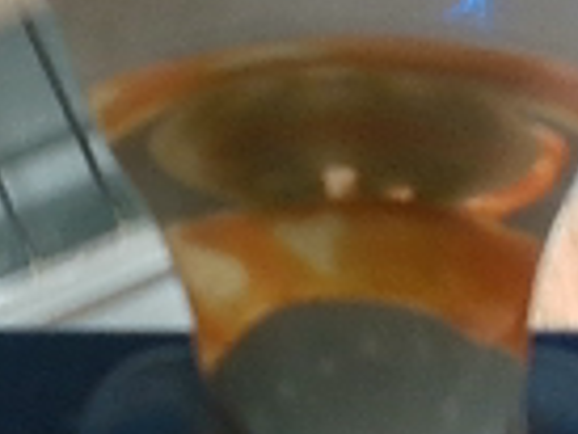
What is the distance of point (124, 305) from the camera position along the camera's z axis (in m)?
0.30

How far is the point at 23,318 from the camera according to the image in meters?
0.29

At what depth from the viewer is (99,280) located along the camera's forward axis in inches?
11.46

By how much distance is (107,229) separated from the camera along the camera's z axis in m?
0.28

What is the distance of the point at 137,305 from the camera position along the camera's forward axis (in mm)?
300

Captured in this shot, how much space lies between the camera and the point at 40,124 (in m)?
0.28

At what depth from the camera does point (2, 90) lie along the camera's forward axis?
28.2 centimetres

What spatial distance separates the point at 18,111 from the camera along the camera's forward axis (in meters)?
0.28
